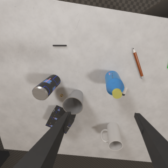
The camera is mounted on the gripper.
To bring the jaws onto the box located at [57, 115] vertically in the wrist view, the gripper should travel 0.230 metres down.
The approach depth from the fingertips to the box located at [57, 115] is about 0.274 metres.
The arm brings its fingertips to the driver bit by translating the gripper 0.161 metres to the left, 0.068 metres up and 0.324 metres forward.
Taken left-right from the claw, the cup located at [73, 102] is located 0.125 metres to the left.
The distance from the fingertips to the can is 0.287 metres.
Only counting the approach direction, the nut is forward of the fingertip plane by 0.323 metres.
